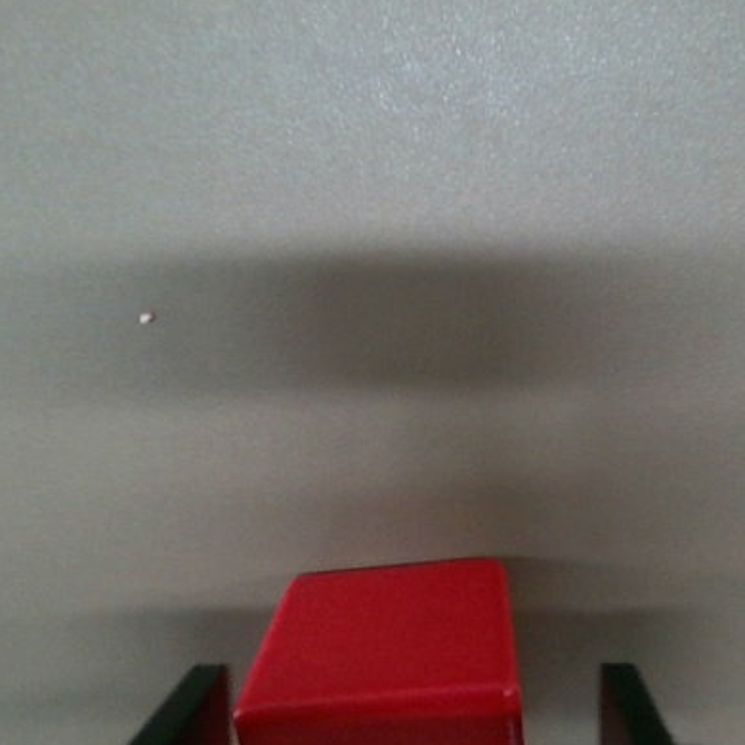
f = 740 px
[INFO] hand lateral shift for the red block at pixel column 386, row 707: 2 millimetres to the left
